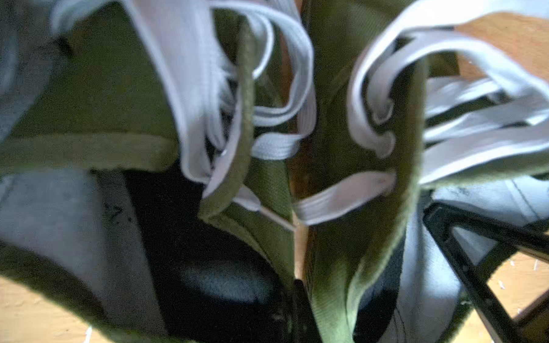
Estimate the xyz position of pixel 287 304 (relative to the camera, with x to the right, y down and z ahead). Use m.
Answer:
(0.005, 0.052, 0.085)

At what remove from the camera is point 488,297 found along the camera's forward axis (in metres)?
0.10

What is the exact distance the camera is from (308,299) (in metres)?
0.08

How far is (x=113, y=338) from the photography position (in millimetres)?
78

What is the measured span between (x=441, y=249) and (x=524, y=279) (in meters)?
0.17

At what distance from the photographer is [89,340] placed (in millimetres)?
139

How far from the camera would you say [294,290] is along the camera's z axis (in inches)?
3.48

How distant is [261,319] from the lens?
0.231ft

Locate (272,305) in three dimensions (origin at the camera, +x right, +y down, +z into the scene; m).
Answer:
(-0.001, 0.051, 0.084)

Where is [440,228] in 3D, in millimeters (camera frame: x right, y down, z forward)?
(105, 34, 124)

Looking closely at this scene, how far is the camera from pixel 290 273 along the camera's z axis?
0.308 ft

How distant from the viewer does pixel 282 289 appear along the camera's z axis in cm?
9.0

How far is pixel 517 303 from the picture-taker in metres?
0.20
